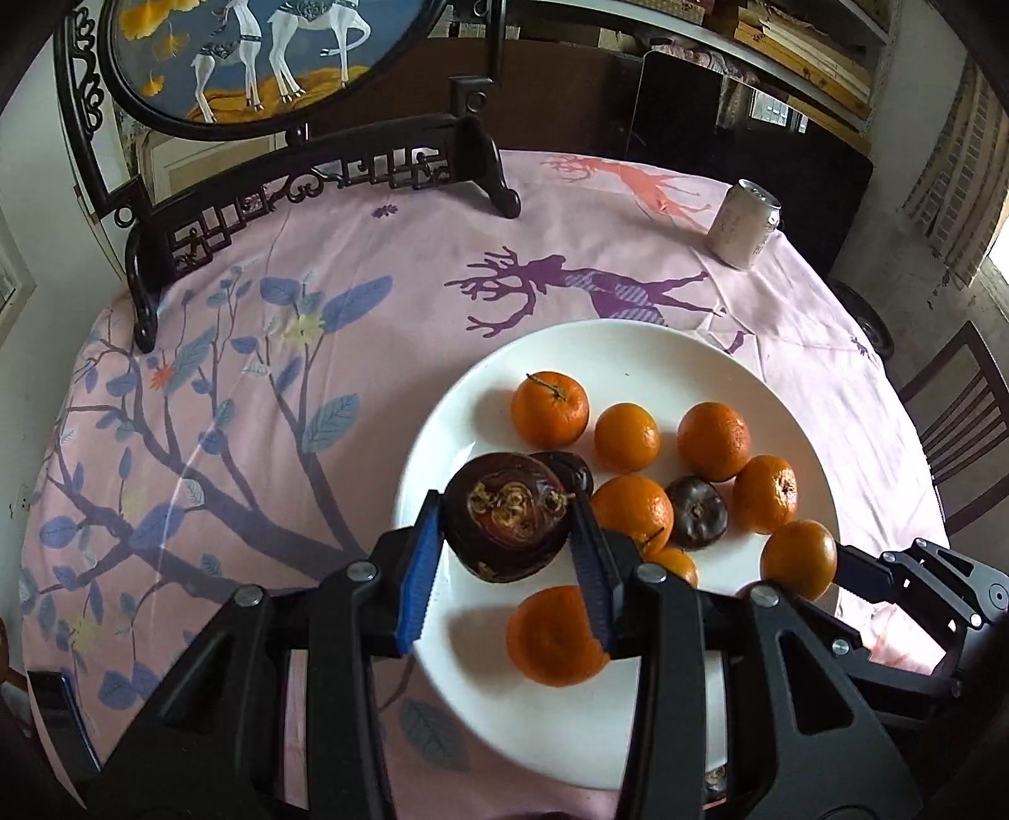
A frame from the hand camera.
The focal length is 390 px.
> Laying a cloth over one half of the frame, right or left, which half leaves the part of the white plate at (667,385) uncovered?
left
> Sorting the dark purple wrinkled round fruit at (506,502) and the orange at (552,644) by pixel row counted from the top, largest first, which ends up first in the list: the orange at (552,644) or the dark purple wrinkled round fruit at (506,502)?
the orange
